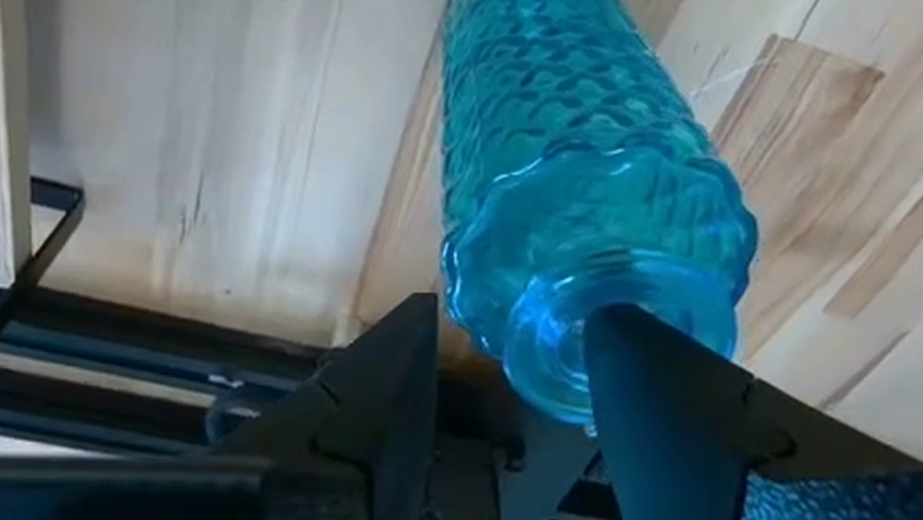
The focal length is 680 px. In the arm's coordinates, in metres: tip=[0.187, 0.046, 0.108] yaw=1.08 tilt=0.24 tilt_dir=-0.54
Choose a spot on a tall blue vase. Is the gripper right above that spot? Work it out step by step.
Tall blue vase: pixel (591, 245)
Spot straight below the gripper: (521, 324)
Gap right in the image ≈ 0.009 m
Gap up in the image ≈ 0.019 m
Image right, in the arm's axes = (cos(yaw), sin(yaw)) = (cos(1.08), sin(1.08)) = (0.471, 0.882)
Image up, in the arm's axes = (-sin(yaw), cos(yaw)) = (-0.882, 0.471)
Move = gap right × image right + gap up × image up = 0.009 × (0.471, 0.882) + 0.019 × (-0.882, 0.471) = (-0.013, 0.017) m
Target = tip + move = (0.187, 0.046) + (-0.013, 0.017) = (0.174, 0.063) m
Distance to move = √((-0.013)² + 0.017²) = 0.021 m
Lined up (within 0.02 m)? 0.021 ≥ 0.02, so no
